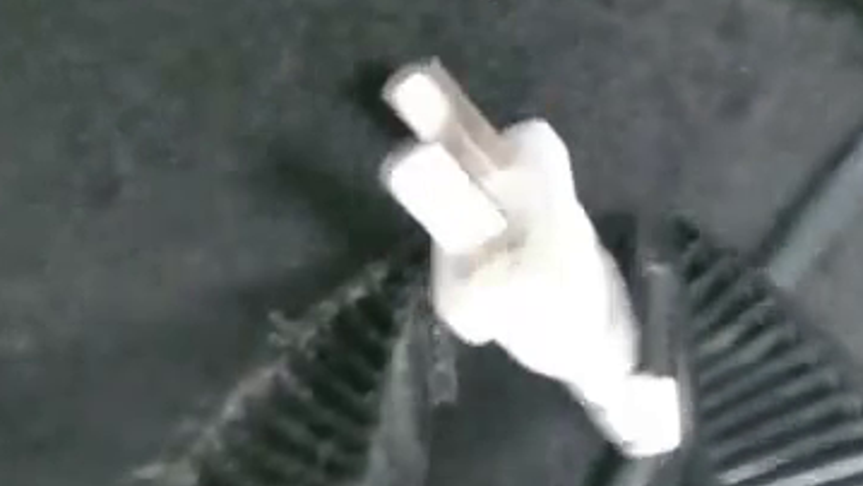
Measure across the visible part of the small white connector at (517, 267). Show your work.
Real size ≈ 1.7 cm
Endpoints: (436, 305), (595, 232)
Size in the image = √((595 − 436)² + (305 − 232)²) = 175 px
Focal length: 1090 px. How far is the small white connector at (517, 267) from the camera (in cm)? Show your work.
Depth = focal length × real size ÷ size in the image = 1090 × 1.7 ÷ 175 = 10.6 cm
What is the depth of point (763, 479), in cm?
9.0
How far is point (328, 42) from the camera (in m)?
0.105
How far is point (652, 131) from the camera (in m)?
0.118
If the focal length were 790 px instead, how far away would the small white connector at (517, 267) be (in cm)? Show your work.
Depth = focal length × real size ÷ size in the image = 790 × 1.7 ÷ 175 = 7.7 cm
